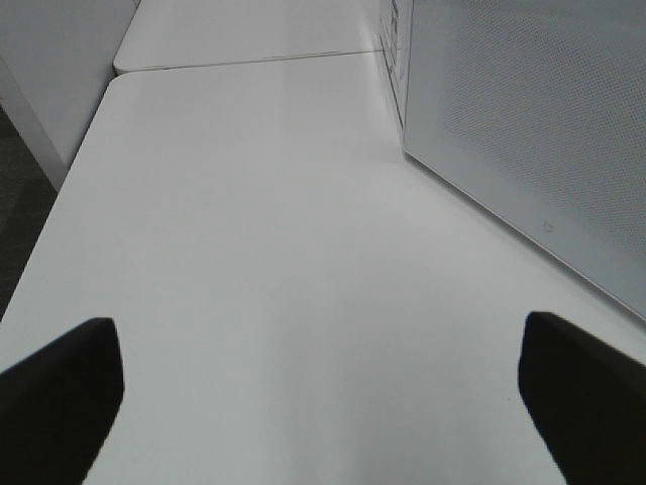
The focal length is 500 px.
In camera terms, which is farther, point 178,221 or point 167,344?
point 178,221

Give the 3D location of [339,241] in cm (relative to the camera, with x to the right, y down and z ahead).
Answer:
(1.7, 1.9, 44.3)

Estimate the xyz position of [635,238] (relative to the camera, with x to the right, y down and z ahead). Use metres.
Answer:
(0.210, 0.012, 0.336)

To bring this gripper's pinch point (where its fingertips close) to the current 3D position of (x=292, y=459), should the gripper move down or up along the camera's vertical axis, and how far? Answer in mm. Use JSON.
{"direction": "down", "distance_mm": 121}

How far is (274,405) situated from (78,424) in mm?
261

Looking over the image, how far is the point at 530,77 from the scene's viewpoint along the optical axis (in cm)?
34.7

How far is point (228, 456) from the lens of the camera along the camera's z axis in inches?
12.84

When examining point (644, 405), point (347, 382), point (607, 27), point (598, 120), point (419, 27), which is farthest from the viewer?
point (419, 27)

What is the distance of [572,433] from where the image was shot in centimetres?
10.1

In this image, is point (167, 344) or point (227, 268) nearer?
point (167, 344)

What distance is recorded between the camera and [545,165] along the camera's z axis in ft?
1.218

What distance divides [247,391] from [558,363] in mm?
285

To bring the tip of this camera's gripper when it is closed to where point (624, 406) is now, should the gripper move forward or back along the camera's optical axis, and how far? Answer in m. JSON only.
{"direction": "back", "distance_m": 0.036}

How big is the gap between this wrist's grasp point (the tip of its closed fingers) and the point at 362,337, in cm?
26.5

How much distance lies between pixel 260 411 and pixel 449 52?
0.309 metres

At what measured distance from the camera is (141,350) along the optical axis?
1.261 ft

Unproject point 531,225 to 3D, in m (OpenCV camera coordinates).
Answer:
(0.175, 0.004, 0.416)

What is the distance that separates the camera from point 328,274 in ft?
1.378

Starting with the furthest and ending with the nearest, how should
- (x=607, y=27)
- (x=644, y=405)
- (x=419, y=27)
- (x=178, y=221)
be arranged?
(x=178, y=221), (x=419, y=27), (x=607, y=27), (x=644, y=405)

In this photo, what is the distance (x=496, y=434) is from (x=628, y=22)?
0.845 feet

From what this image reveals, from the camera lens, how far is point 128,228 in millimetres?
474

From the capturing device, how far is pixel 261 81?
632 millimetres

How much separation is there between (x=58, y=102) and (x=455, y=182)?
42.6 centimetres

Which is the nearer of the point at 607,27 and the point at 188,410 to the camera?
the point at 607,27

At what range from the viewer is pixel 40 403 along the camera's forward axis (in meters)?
0.088

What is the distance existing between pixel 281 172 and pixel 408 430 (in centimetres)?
28.1

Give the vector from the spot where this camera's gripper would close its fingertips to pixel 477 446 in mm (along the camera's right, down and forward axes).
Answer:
(100, 111, 199)
